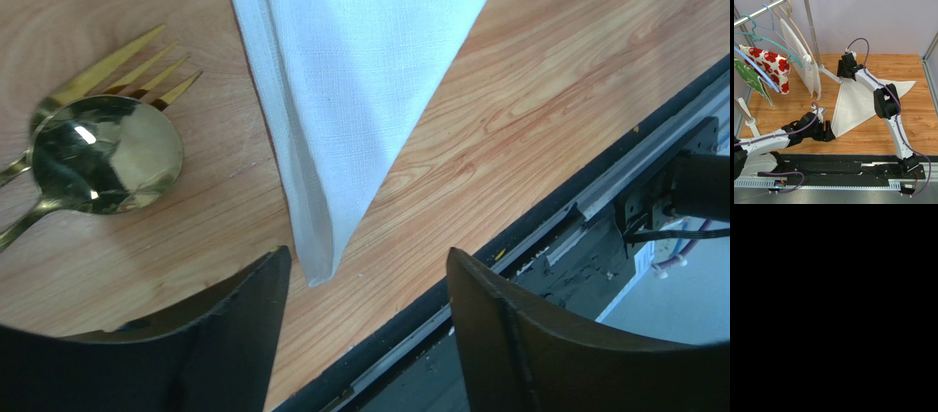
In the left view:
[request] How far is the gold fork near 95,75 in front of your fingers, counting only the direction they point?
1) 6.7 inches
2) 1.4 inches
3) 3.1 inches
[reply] 2
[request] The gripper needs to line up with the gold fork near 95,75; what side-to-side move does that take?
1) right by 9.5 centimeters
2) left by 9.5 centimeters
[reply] 2
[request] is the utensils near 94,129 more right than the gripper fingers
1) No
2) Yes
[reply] 1
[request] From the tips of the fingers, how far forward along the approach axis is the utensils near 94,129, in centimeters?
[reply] 1.1 centimeters.
